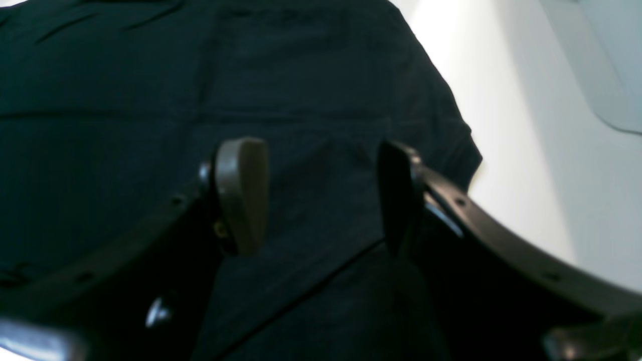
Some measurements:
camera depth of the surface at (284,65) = 281 mm
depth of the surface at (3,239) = 203 mm
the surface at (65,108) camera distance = 252 mm
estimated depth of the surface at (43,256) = 198 mm
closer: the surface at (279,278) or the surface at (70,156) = the surface at (279,278)
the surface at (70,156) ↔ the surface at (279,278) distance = 207 mm
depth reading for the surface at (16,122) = 244 mm
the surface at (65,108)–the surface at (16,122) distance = 42 mm
